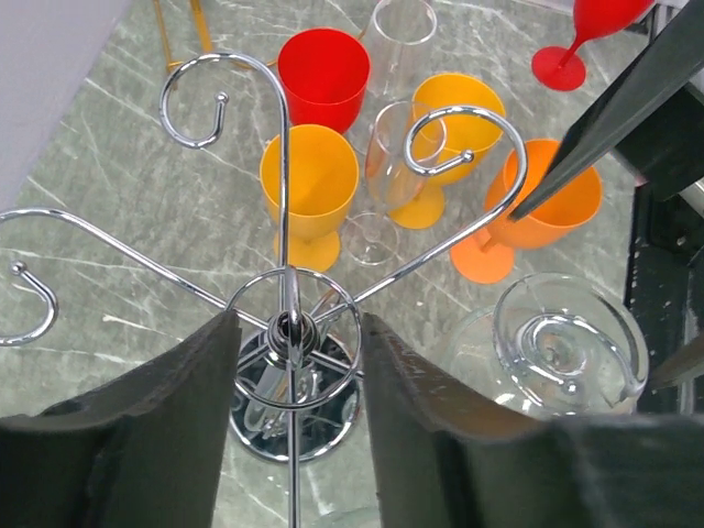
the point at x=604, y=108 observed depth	21.3cm.
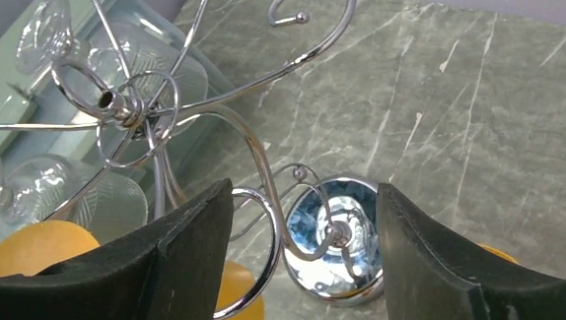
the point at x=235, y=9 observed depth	72.1cm.
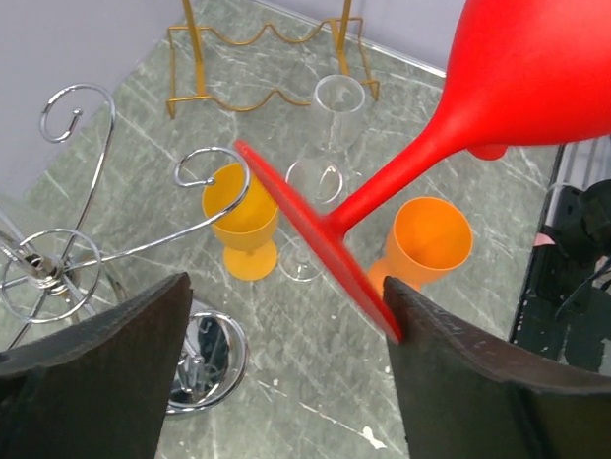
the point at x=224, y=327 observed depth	54.1cm.
